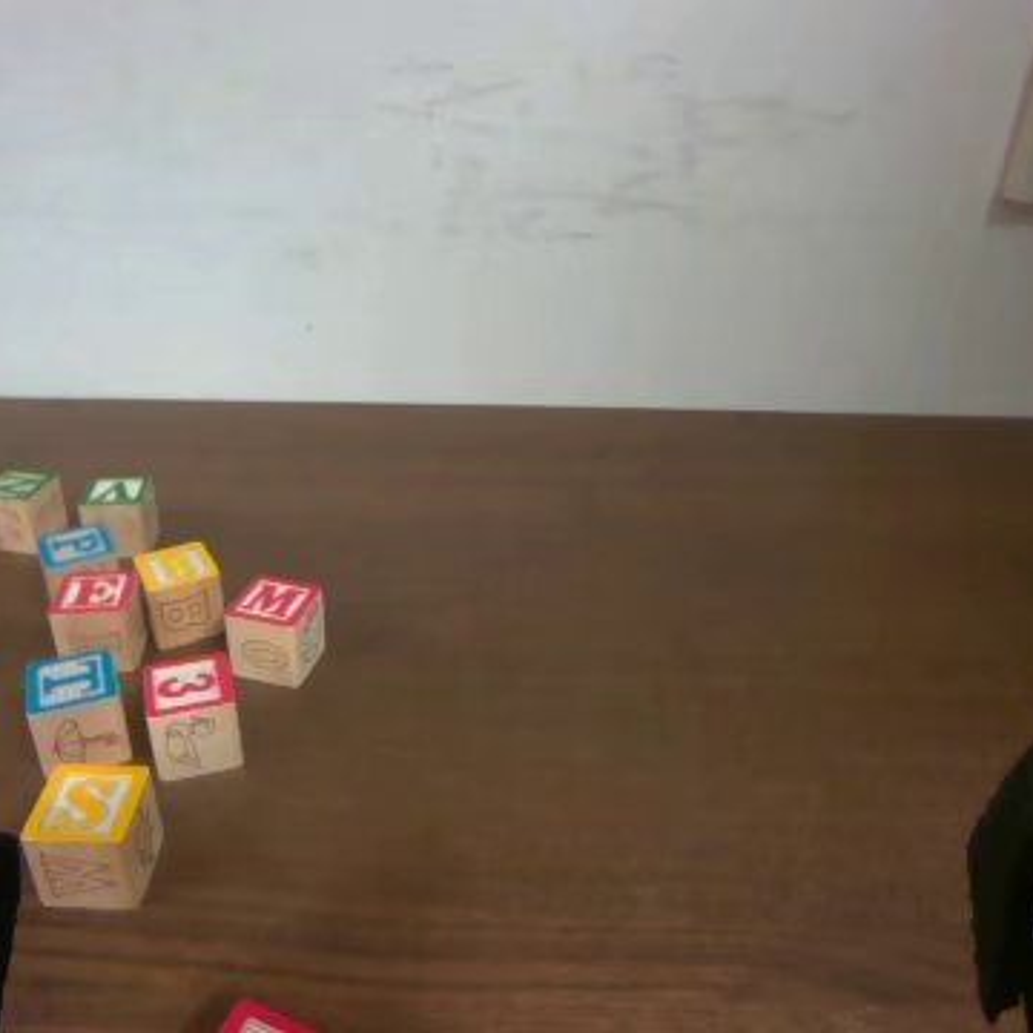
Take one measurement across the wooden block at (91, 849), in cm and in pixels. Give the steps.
Actual size ≈ 4.3 cm
Endpoints: (91, 764), (91, 908)
Apparent size = 908 − 764 = 144 px
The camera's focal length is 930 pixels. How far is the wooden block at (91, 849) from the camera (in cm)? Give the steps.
Distance from the camera = focal length × actual size / apparent size = 930 × 4.3 / 144 = 27.8 cm
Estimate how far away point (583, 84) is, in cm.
53.9
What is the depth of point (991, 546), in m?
0.485
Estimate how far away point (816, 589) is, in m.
0.446
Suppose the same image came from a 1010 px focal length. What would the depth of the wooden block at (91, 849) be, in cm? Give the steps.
Distance from the camera = focal length × actual size / apparent size = 1010 × 4.3 / 144 = 30.2 cm
